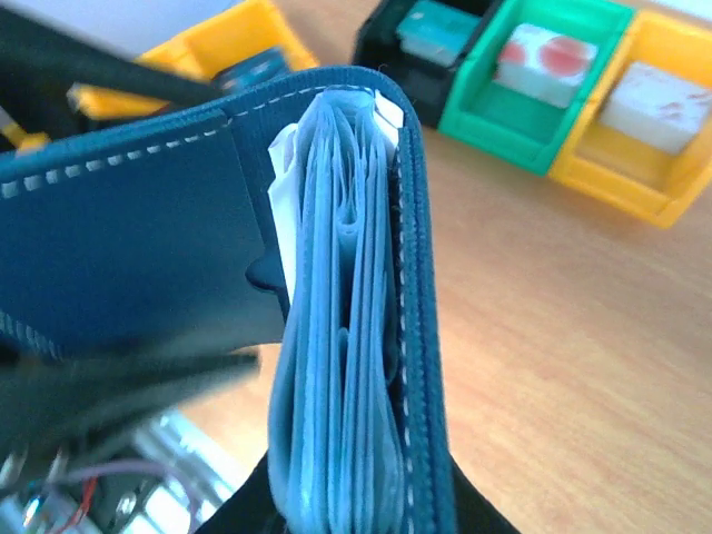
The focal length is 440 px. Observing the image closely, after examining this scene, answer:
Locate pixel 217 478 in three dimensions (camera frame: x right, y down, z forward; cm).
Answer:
(-12.6, 20.1, 40.5)

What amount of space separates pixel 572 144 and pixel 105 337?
1.349 feet

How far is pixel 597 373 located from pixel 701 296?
124 mm

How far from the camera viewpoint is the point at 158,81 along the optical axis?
14.4 centimetres

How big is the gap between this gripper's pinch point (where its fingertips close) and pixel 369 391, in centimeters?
3.7

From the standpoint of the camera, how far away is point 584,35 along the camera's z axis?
46.2 centimetres

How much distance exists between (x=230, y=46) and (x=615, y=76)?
0.430m

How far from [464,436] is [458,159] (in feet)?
0.941

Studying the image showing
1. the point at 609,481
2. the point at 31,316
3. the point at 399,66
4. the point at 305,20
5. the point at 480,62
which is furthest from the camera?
the point at 305,20

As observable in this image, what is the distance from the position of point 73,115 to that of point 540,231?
0.411m

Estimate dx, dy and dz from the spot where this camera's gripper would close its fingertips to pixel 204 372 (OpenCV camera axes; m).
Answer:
(-0.040, -0.005, 0.019)

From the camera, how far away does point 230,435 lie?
0.416 m

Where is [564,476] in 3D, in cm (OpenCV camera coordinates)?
(18.0, 18.1, 36.9)

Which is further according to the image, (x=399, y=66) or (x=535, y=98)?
(x=399, y=66)

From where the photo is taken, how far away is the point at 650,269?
1.371 feet

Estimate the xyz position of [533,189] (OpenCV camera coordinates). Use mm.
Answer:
(191, -78, 461)

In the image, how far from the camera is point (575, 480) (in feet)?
1.205

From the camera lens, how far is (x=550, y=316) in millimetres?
416

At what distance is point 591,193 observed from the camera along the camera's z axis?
418 millimetres

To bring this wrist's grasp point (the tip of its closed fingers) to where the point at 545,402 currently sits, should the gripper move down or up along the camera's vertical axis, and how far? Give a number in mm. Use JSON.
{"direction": "down", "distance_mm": 91}

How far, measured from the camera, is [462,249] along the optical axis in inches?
17.67

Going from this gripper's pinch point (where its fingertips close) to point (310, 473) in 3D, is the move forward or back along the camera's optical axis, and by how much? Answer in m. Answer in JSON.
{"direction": "back", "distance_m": 0.035}

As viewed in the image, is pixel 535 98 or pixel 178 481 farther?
pixel 535 98

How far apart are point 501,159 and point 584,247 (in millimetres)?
128

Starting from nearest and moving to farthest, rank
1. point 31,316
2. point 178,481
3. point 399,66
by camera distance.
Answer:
point 31,316, point 178,481, point 399,66

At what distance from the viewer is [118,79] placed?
138 mm

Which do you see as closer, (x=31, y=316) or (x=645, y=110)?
(x=31, y=316)
